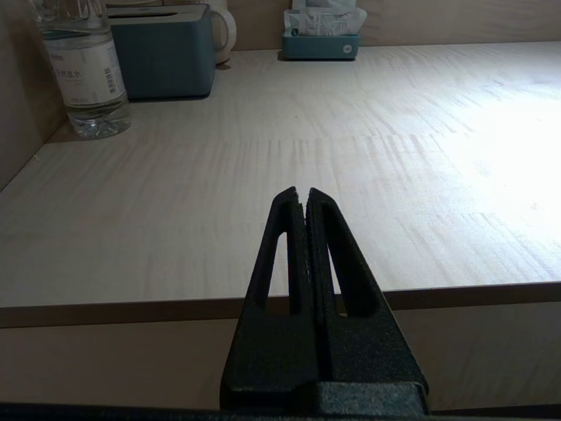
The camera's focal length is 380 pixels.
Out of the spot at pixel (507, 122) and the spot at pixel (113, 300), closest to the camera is the spot at pixel (113, 300).
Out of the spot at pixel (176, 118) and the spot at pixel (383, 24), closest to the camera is the spot at pixel (176, 118).
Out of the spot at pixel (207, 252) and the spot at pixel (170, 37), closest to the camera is the spot at pixel (207, 252).
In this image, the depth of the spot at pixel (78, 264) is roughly 24.9cm.
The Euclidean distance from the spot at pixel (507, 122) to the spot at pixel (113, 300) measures 42.0cm.
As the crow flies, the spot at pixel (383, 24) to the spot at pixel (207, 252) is 54.0cm.
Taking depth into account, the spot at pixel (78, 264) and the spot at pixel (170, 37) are 28.0cm apart.
